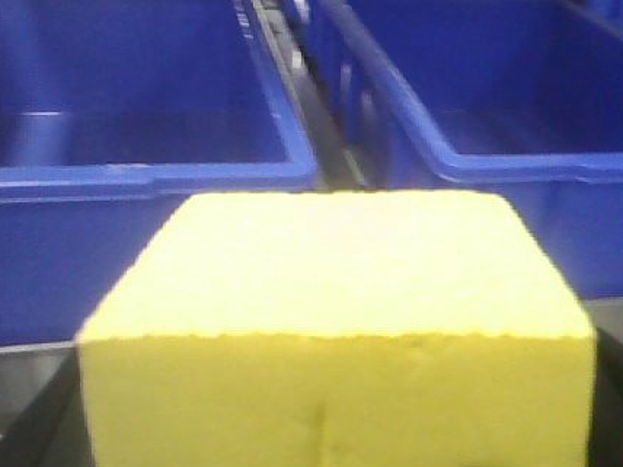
**Compute the depth of the yellow foam block @ x=338, y=368 in camera coordinates.**
76 mm

**Under 50 mm from the camera, point x=548, y=415?**
No

**What's the z-distance of point x=179, y=415 from the camera?**
79 mm

**Estimate depth: point x=194, y=438.**
81 mm

**Along the viewing direction, how far away is point x=529, y=5?**
957 mm

